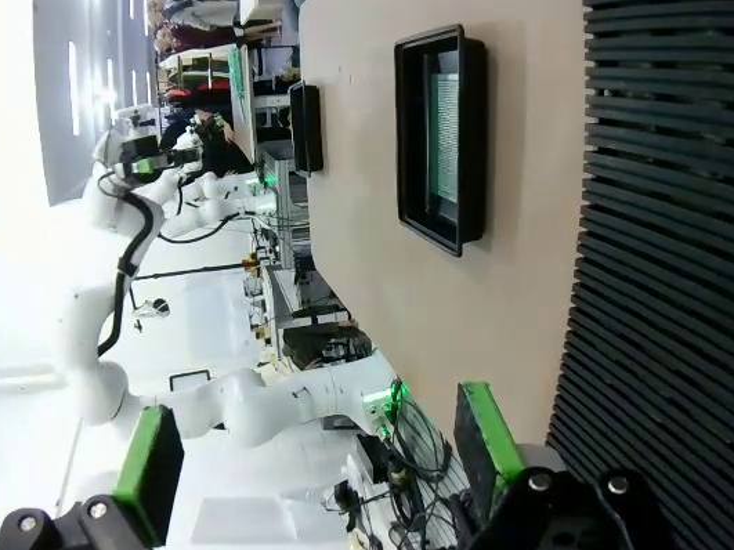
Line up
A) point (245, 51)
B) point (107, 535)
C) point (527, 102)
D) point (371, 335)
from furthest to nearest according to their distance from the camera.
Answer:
point (245, 51) → point (371, 335) → point (527, 102) → point (107, 535)

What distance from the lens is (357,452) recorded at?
135.3 cm

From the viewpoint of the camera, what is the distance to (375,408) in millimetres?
1082

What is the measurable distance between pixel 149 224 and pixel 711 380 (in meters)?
0.969

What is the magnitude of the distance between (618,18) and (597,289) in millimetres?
151

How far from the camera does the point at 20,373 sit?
3.710 meters

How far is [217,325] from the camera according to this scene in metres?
2.788

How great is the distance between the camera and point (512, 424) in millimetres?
412

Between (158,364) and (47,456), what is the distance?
130.9 centimetres

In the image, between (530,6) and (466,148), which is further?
(466,148)

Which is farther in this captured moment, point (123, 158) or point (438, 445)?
point (438, 445)

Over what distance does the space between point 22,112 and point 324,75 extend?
3643 mm

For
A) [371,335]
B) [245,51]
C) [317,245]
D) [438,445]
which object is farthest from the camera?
[245,51]

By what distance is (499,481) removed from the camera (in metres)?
0.101

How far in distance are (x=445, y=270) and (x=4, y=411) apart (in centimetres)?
445.6

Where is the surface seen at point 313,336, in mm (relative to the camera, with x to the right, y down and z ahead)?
(-336, 386, 3115)

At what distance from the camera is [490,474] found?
0.107 metres

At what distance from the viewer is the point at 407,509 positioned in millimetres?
1099

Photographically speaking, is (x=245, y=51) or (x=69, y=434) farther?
(x=69, y=434)

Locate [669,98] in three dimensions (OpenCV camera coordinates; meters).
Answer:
(0.148, -0.084, 0.202)

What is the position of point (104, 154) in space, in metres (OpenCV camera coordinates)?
(-0.489, -0.227, 0.831)

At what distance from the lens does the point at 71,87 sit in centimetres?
399.0

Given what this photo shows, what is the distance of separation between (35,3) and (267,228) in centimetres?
284.1
